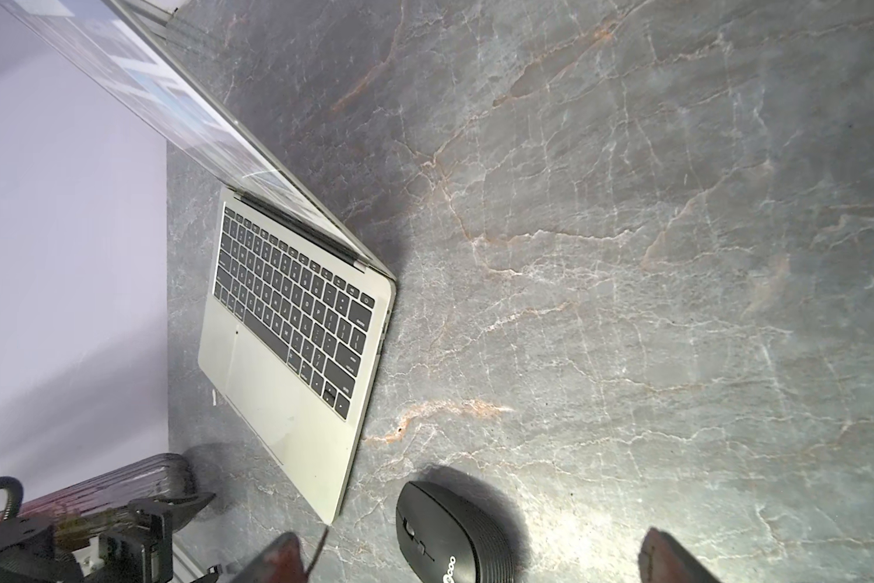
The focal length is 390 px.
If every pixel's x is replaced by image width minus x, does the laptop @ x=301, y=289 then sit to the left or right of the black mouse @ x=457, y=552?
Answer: right
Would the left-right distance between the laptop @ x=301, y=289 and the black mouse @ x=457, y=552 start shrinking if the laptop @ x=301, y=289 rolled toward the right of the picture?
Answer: yes
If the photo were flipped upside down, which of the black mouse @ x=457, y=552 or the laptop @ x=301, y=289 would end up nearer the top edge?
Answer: the black mouse
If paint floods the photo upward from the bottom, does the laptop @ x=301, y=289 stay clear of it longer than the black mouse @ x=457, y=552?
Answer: yes
